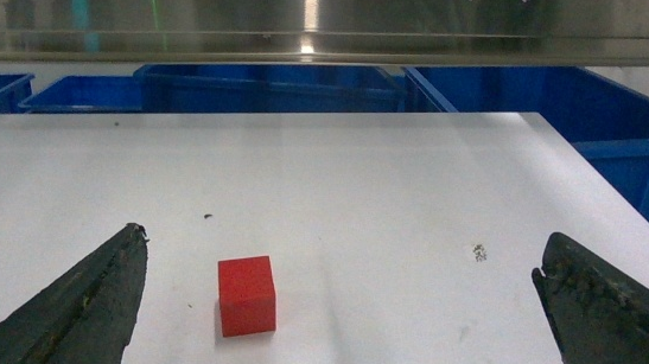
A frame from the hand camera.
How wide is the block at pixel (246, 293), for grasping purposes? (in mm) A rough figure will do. 34 mm.
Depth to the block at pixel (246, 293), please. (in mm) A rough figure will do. 292 mm.
